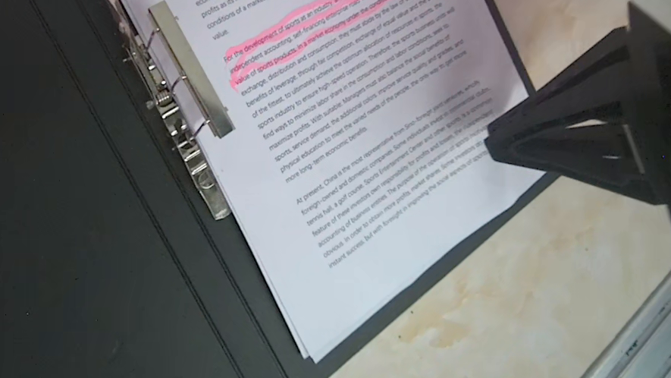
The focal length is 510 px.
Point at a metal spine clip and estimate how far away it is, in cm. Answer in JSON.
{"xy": [137, 47], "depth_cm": 26.2}
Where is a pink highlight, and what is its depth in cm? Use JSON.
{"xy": [324, 9], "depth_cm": 29.8}
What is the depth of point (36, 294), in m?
0.243
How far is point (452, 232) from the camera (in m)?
0.314
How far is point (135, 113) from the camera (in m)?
0.262
